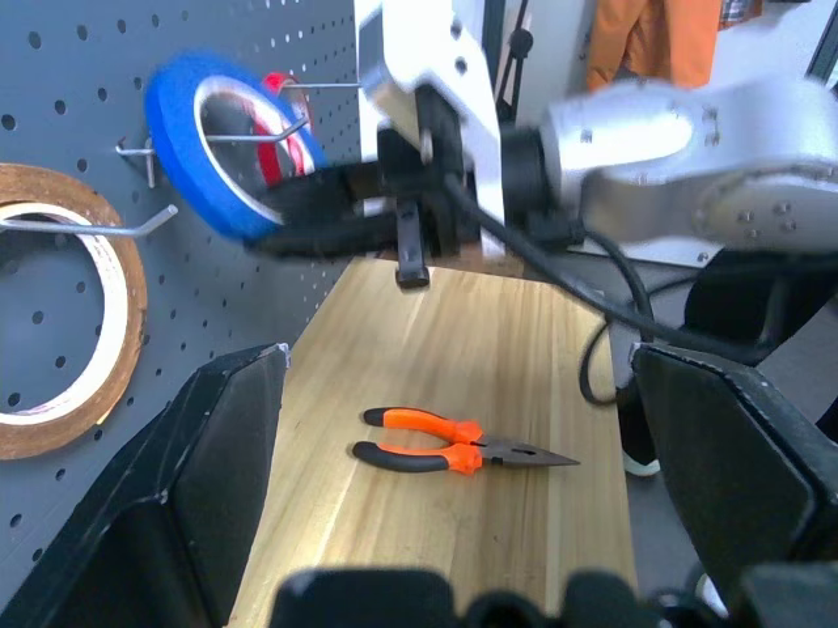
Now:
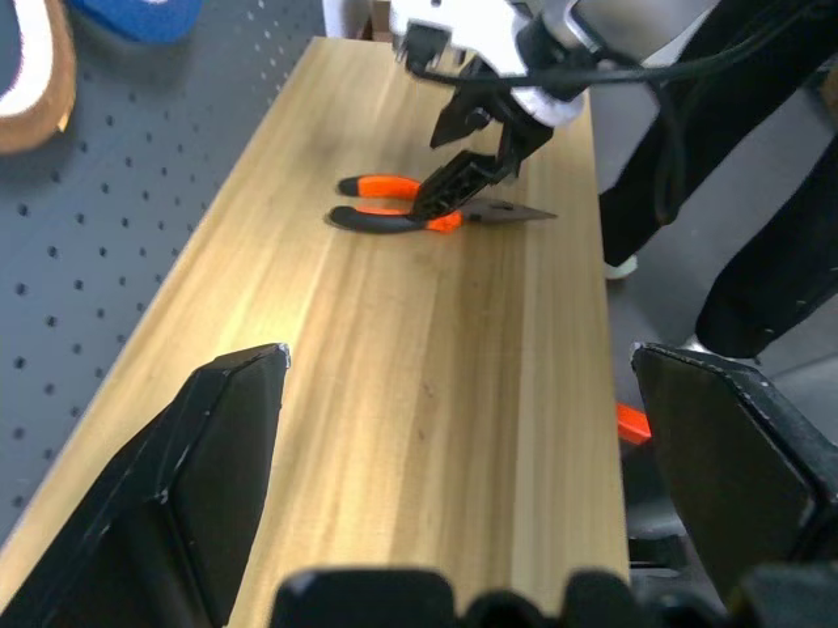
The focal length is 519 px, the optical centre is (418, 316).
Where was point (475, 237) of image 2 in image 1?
[497, 481]
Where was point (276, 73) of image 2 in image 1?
[317, 295]
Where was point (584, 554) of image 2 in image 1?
out of view
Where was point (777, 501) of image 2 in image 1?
on the gripper
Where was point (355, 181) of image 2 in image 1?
[380, 412]
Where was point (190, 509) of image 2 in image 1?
on the gripper
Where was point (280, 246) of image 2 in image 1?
[301, 479]
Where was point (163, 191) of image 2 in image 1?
hidden
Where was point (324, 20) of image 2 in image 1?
hidden
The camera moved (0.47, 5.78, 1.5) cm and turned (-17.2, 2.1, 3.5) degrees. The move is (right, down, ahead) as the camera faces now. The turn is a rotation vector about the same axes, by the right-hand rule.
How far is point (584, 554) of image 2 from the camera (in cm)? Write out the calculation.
In image 1: out of view, so can't triangulate
Depth by eye ~ 24.5 cm
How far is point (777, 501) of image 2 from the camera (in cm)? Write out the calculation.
In image 1: it moves with the camera, so can't triangulate
Depth by eye ~ 6.5 cm
